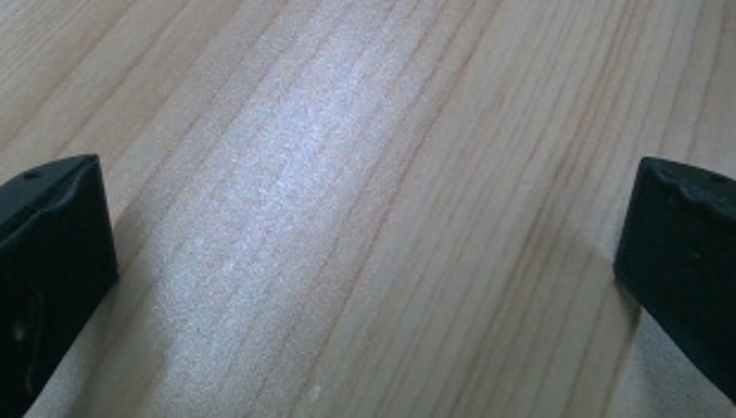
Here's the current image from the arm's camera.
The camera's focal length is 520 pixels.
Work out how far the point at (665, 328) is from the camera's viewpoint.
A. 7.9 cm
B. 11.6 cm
A

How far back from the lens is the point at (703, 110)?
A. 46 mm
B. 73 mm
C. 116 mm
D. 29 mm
C

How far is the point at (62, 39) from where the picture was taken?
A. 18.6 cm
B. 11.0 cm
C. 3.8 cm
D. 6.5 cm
B

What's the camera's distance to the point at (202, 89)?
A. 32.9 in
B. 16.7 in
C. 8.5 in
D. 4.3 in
D

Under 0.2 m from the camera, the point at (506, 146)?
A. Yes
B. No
A

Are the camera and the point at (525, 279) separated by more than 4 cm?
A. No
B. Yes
B

